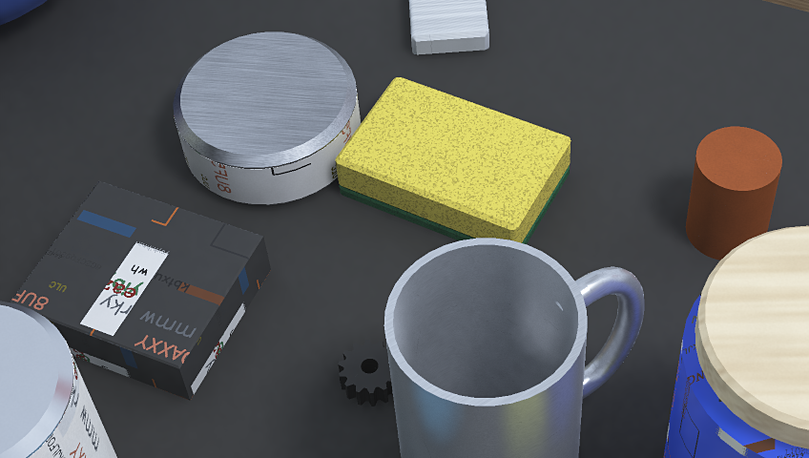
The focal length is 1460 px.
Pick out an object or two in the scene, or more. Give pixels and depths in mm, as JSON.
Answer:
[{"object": "cylinder", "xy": [732, 189], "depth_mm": 603}, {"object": "mug", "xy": [499, 348], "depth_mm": 569}]

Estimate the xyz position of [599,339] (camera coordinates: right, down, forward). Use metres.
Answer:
(0.083, 0.047, 0.620)

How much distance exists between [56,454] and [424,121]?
0.249 meters

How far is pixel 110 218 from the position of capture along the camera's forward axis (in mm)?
643

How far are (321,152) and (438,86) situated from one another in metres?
0.087

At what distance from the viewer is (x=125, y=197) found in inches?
25.58

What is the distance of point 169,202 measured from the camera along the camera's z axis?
680mm

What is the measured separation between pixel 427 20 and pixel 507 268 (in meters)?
0.231

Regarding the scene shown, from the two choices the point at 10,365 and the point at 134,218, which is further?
the point at 134,218

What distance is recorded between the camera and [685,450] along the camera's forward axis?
1.652 feet

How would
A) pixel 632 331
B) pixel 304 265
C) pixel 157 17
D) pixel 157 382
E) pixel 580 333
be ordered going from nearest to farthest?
1. pixel 580 333
2. pixel 632 331
3. pixel 157 382
4. pixel 304 265
5. pixel 157 17

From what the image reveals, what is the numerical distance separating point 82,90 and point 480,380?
270 millimetres

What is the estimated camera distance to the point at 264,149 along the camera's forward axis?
2.133 feet

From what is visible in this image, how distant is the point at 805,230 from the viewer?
488 millimetres

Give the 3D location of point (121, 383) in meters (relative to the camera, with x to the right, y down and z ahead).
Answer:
(-0.120, 0.065, 0.621)

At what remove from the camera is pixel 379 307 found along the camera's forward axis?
637mm

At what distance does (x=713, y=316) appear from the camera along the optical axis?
0.470 meters

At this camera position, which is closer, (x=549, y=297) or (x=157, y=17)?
(x=549, y=297)
